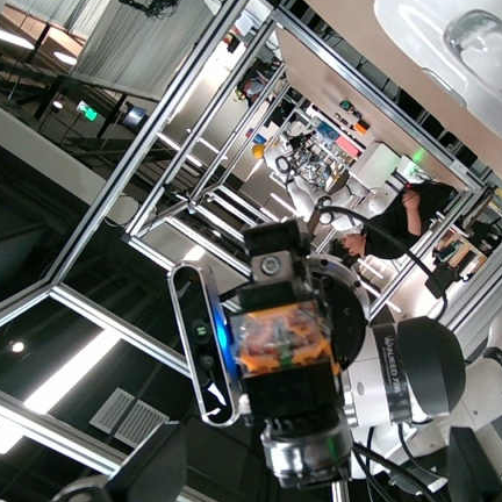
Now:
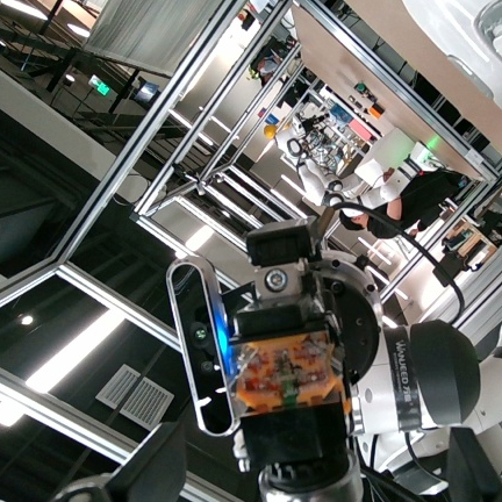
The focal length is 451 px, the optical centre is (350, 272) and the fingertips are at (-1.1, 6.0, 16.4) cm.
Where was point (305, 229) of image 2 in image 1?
[294, 223]
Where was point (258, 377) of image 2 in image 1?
[258, 343]
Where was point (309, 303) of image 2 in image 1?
[300, 285]
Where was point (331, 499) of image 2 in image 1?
[325, 446]
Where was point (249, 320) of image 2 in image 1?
[248, 295]
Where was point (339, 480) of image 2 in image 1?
[331, 430]
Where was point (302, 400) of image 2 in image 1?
[296, 361]
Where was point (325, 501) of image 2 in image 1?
[320, 448]
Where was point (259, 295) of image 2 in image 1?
[256, 279]
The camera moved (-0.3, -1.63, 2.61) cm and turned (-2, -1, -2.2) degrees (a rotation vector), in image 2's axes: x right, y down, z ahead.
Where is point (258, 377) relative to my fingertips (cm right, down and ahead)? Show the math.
Same point in image 1: (258, 343)
Lens distortion: small
Without the rotation = (258, 343) rotated by (2, 1, 2.2) degrees = (264, 323)
Parallax in y = 323 - 377 = -54 px
Pixels from centre = 323 - 272 = 51 px
Depth = (focal length · move down - pixels from centre · move ahead) / parallax = (451 · (-1.63) - 51 · 2.61) / (-54) = (-735.13 - 133.11) / (-54) = -868.24 / (-54) = 16.1 cm
Right of the camera = (x - centre x) · depth / focal length = (258 - 350) · 16.1 / 451 = -3.3 cm
Down from the camera = (y - centre y) · depth / focal length = (377 - 272) · 16.1 / 451 = 3.7 cm
Offset = (right, down, depth) - fingertips = (-3.3, 3.7, 16.1) - (-1.1, 6.0, 16.4) = (-2.2, -2.3, -0.3) cm
Would closing now pinch that exact spot? no
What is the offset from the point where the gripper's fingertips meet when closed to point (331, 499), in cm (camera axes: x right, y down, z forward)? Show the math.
Same point in image 1: (325, 446)
Lens distortion: small
Without the rotation = (325, 446) rotated by (2, 1, 2.2) degrees = (327, 427)
Parallax in y = 427 - 499 = -72 px
Pixels from centre = 427 - 272 = 155 px
Depth = (focal length · move down - pixels from centre · move ahead) / parallax = (451 · (-1.63) - 155 · 2.61) / (-72) = (-735.13 - 404.55) / (-72) = -1139.68 / (-72) = 15.8 cm
Right of the camera = (x - centre x) · depth / focal length = (331 - 350) · 15.8 / 451 = -0.7 cm
Down from the camera = (y - centre y) · depth / focal length = (499 - 272) · 15.8 / 451 = 8.0 cm
Offset = (right, down, depth) - fingertips = (-0.7, 8.0, 15.8) - (-1.1, 6.0, 16.4) = (0.4, 2.0, -0.6) cm
Would closing now pinch that exact spot? no
